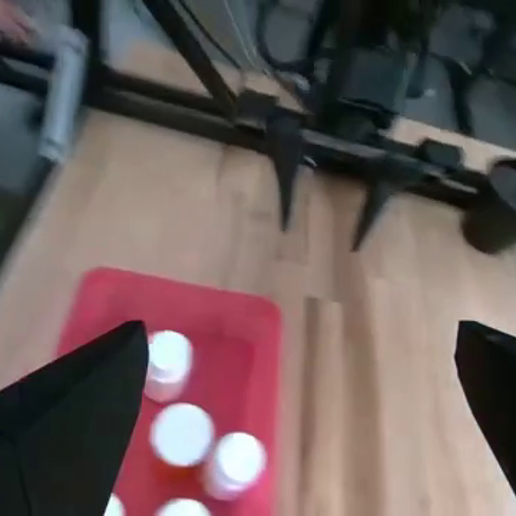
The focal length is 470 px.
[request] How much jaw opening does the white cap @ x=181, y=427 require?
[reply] I'd say 4.7 cm.
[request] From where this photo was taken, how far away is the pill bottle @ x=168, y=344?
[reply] 38.9 cm, roughly.
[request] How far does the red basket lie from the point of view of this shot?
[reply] I'd estimate 47.8 cm.
